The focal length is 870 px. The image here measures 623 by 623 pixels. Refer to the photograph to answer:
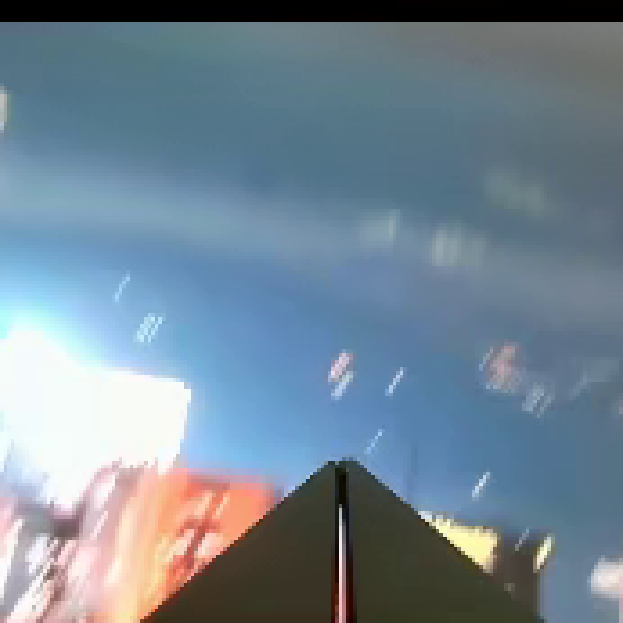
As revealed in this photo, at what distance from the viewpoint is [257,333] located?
433 mm

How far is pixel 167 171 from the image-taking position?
1.501ft

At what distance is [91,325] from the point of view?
1.378ft

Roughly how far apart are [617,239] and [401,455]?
178 millimetres

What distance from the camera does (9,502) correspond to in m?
0.385

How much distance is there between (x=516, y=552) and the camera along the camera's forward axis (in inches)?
16.20

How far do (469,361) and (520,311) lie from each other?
0.041m

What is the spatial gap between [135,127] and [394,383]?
19.3 centimetres

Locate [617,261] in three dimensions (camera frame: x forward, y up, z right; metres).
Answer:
(0.479, 0.028, 0.169)

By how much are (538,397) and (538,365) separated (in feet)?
0.057

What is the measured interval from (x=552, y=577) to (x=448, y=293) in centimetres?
15.1

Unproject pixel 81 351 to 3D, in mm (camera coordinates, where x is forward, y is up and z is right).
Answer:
(415, -19, -111)

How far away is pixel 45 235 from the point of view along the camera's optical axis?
434 mm

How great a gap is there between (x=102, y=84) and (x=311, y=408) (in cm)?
21.0

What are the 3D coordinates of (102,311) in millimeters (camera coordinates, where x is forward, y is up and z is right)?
(424, 0, -102)

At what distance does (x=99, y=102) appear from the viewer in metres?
0.466

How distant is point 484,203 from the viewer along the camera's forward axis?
48.0 cm

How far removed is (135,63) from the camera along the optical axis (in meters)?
0.478
